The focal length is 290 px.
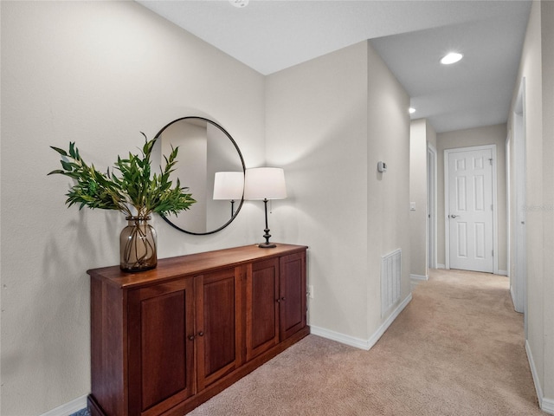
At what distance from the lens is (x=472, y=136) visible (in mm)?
4980

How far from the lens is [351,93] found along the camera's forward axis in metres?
2.40

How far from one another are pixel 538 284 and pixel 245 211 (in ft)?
7.08

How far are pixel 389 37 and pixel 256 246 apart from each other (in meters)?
2.06

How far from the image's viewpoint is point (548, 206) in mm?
1573

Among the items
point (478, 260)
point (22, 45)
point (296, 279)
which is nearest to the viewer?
point (22, 45)

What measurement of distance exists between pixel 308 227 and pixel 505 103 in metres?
3.35

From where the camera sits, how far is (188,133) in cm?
216

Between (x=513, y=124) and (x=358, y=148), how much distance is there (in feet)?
6.59

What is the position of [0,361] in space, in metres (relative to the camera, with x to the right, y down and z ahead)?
(-1.30, 0.72, 1.34)

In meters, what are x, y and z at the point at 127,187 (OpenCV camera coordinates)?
(-0.79, -0.11, 1.52)

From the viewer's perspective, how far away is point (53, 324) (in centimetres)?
151

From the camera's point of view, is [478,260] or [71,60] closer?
[71,60]

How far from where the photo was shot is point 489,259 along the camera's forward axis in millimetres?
4840

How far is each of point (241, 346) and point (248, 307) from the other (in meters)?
0.25

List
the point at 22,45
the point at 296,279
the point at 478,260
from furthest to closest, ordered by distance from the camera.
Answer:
the point at 478,260, the point at 296,279, the point at 22,45

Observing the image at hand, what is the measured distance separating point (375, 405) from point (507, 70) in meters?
3.31

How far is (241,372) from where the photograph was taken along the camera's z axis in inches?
75.2

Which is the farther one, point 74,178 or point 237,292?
point 237,292

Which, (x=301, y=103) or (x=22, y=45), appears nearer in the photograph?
(x=22, y=45)

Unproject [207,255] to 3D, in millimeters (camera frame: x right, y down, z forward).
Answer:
(-523, 354, 2150)

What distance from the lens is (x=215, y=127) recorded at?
2.38 metres

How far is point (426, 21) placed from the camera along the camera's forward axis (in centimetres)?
212
